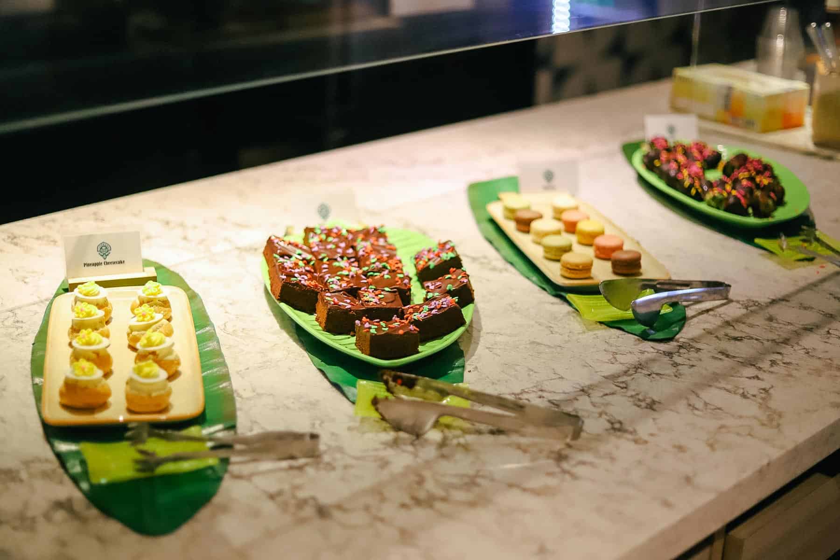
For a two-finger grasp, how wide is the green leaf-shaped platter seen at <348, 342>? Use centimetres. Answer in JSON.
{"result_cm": 20.5}

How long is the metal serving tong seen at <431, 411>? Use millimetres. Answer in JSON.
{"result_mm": 209}

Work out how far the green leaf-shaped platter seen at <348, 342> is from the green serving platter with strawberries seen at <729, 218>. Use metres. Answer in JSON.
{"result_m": 0.615}

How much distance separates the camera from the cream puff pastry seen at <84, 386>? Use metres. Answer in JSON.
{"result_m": 1.259}

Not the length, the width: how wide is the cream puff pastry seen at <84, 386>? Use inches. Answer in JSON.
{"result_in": 2.0}

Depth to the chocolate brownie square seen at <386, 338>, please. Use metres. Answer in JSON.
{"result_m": 1.346}

